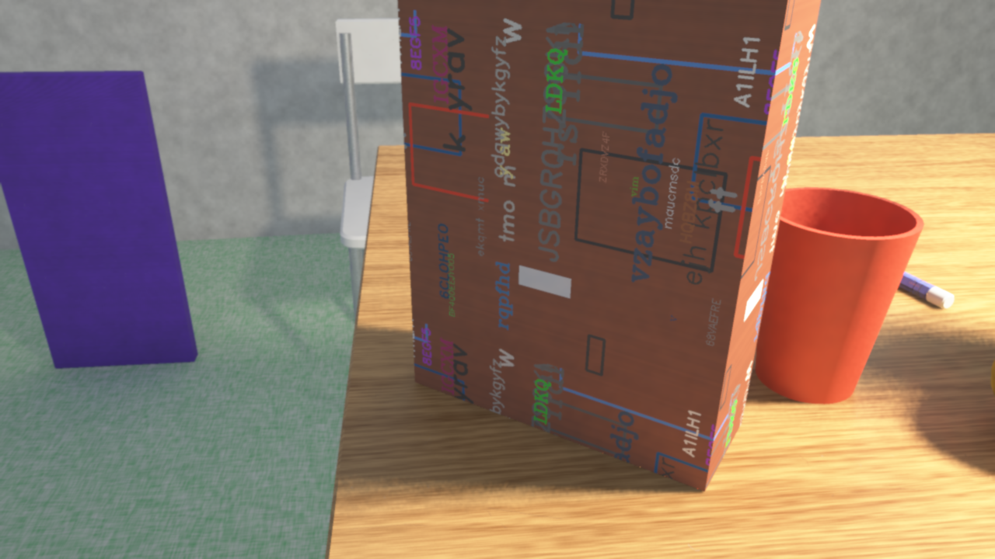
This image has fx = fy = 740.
How far is the cup at pixel (830, 289) from me, looking through this camera? (Unit: mm) Digits only.
350
Compute the depth of the surface at (257, 353) in camera coordinates. (Unit: mm) Digits only.
2012
Which one is farther, camera-wise: the surface at (408, 357) or the surface at (36, 101)?
surface at (36, 101)
From the camera, how far is the surface at (748, 331)? (Unit: mm) Digits only.
321
If I'm looking through this camera, how far away is the surface at (179, 22)? (Unit: mm) Digits only.
2399
